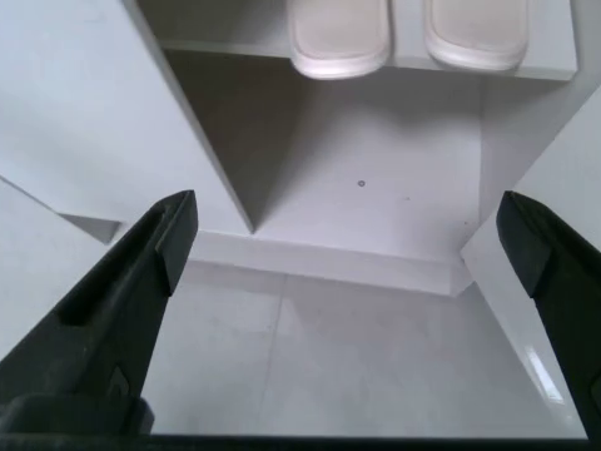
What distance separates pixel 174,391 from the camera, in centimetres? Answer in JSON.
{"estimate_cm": 58.3}
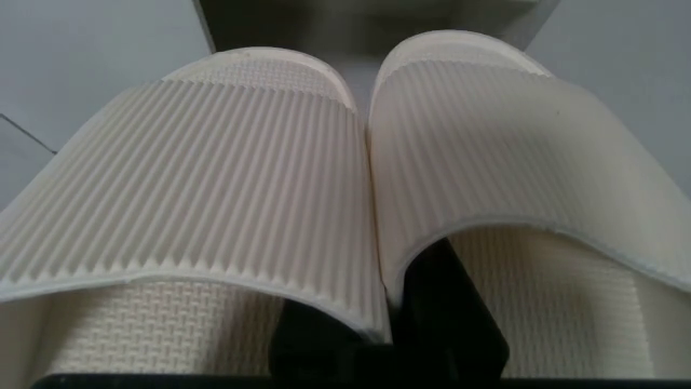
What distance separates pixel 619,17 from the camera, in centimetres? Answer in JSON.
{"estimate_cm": 18.7}
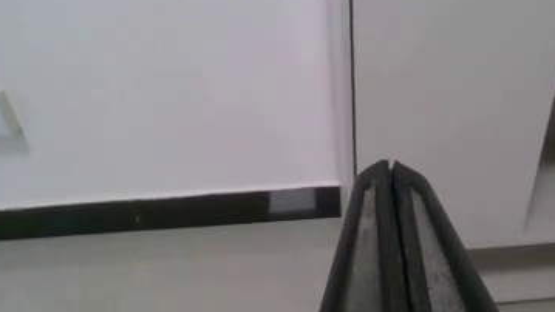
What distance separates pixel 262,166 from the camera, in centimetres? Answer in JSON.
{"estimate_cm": 100.2}
